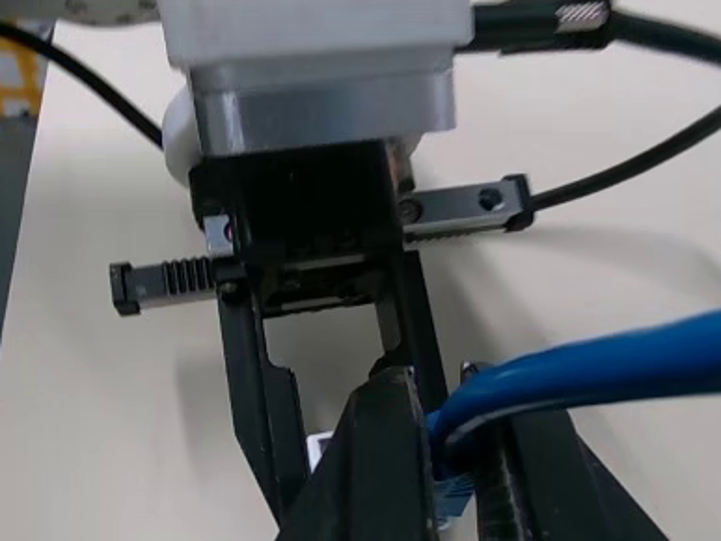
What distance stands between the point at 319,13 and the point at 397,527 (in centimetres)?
7.3

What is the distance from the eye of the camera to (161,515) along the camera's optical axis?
18.4 cm

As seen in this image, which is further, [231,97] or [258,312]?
[258,312]

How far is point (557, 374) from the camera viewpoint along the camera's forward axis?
0.207 ft

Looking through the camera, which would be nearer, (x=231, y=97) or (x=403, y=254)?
(x=231, y=97)

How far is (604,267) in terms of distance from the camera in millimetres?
239

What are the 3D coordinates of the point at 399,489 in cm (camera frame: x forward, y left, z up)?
(6.8, -0.4, -2.1)

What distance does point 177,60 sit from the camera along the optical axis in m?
0.109

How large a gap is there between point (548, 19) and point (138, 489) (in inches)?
5.85

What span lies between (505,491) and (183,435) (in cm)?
14.8

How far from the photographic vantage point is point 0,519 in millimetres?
187

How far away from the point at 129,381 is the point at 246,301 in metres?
0.076

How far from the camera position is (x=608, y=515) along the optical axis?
6.6 centimetres

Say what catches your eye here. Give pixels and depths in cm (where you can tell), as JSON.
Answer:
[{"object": "blue cable", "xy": [710, 351]}, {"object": "desk", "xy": [151, 491], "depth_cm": 19.0}]

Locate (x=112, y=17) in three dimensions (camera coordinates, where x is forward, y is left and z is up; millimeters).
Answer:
(202, 66, 67)

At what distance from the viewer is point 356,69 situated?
112 millimetres

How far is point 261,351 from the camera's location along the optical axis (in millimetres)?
159

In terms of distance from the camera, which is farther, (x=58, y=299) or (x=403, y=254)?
(x=58, y=299)
